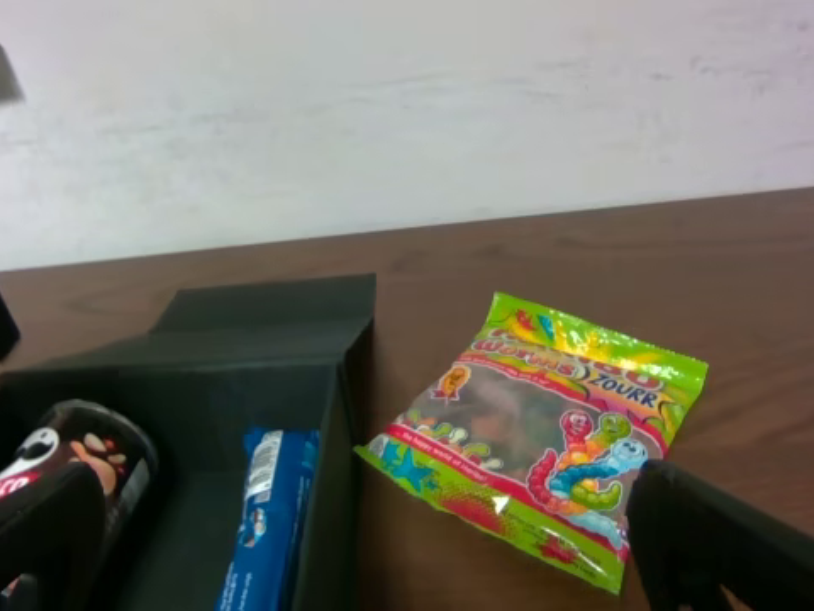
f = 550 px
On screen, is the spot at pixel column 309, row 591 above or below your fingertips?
below
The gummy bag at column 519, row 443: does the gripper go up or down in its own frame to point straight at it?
down
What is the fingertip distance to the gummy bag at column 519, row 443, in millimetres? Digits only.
215
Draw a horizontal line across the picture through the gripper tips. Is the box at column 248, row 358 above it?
yes
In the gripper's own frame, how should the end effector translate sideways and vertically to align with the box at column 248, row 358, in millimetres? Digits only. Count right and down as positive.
(-59, 77)
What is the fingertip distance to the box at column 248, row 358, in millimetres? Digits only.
206
